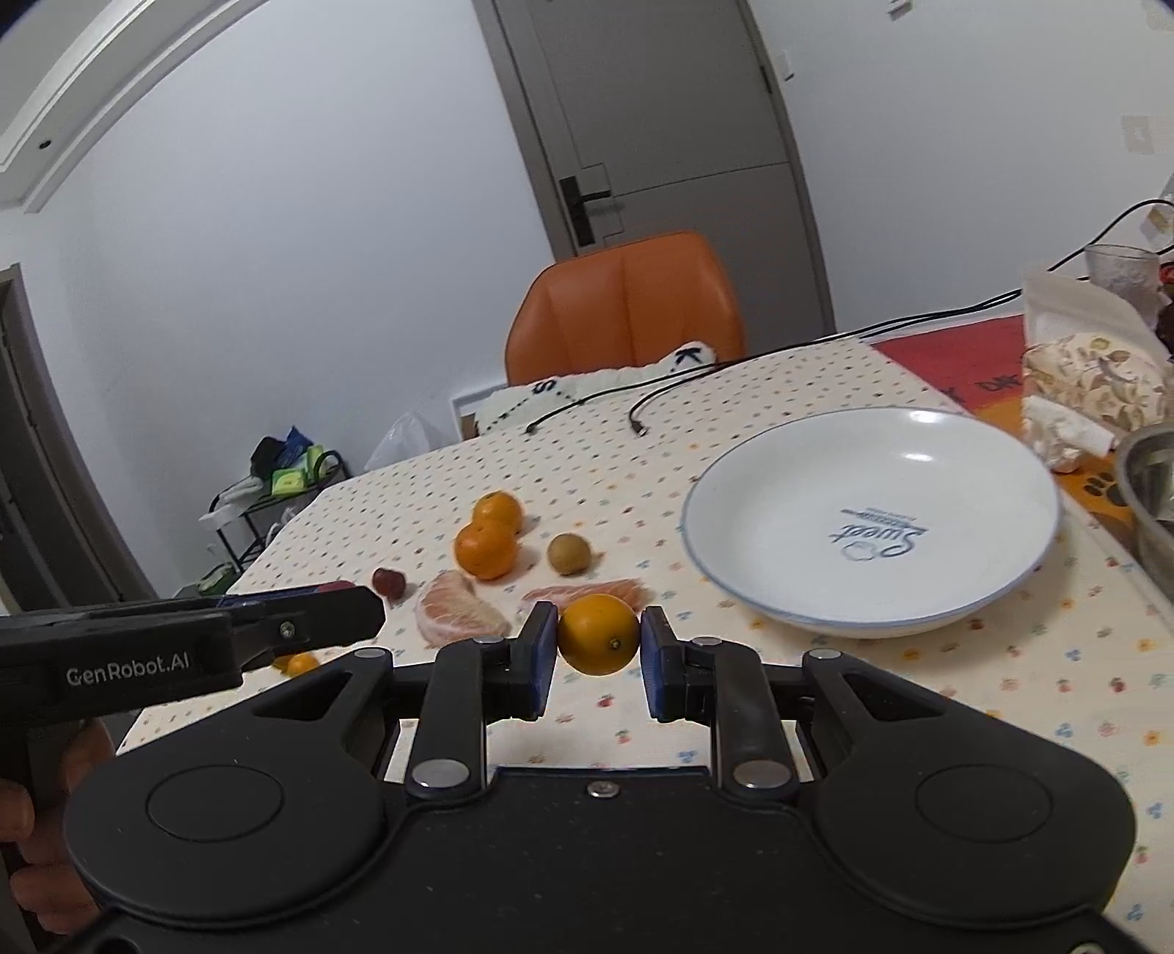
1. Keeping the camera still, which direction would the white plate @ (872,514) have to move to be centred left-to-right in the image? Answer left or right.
left
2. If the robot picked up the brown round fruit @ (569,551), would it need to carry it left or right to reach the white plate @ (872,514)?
right
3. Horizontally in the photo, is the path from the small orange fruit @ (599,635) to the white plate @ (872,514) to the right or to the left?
right
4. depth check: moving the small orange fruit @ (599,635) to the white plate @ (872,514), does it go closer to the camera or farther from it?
farther
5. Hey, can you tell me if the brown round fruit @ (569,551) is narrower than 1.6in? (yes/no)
yes
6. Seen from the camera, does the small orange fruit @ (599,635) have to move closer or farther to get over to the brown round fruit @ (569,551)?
farther
